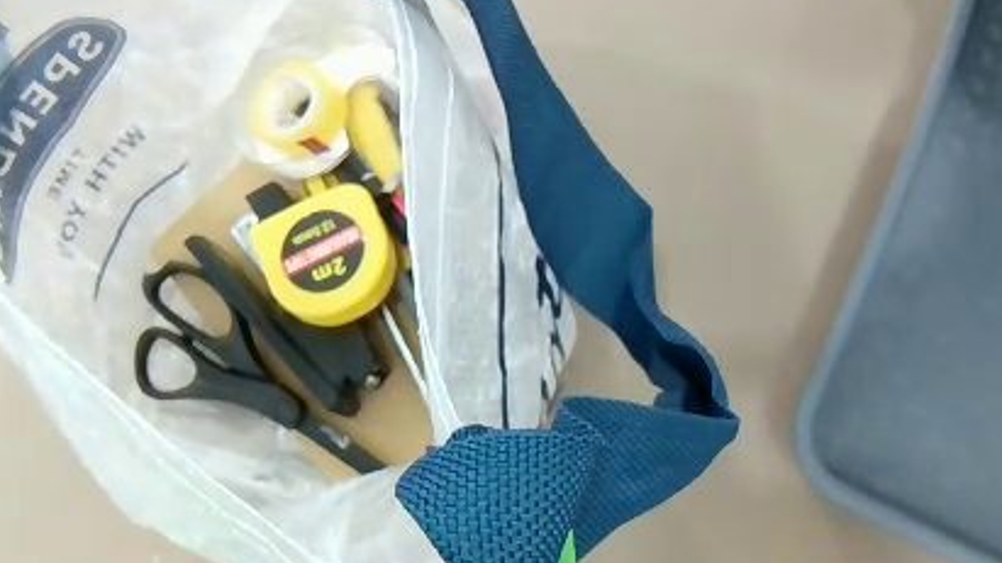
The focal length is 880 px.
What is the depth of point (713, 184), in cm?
41.4
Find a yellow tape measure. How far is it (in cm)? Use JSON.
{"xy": [327, 252], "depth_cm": 38.2}
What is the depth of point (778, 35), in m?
0.415
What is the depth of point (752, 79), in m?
0.415
